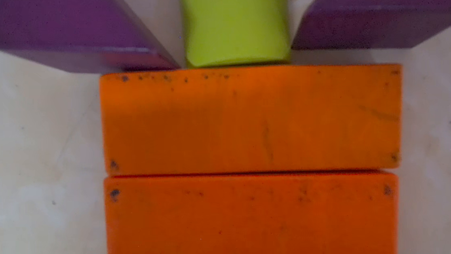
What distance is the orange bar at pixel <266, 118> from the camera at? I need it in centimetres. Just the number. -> 8.2
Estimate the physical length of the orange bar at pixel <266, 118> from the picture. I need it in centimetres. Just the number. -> 8.9
